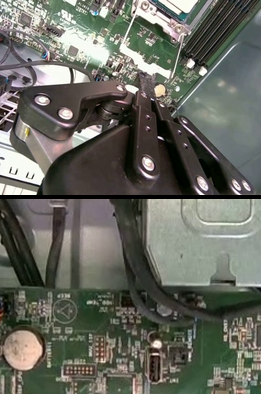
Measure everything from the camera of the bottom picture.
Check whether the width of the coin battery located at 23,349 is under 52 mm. yes
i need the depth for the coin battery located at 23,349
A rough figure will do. 216 mm
